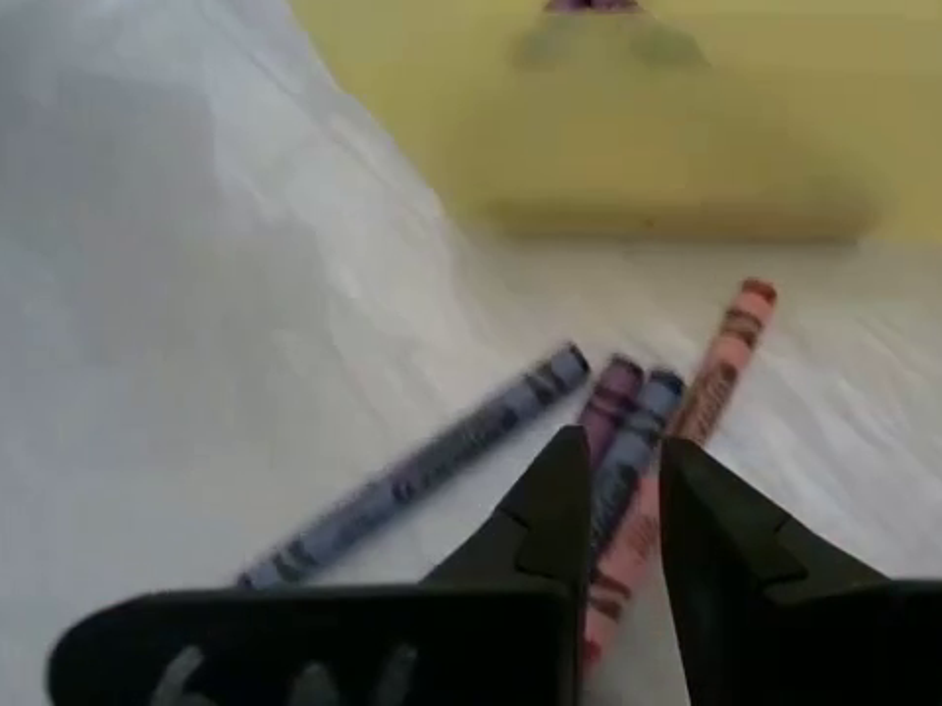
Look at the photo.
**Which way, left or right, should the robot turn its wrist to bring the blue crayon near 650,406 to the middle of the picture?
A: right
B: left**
A

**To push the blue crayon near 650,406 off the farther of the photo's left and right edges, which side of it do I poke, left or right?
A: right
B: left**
A

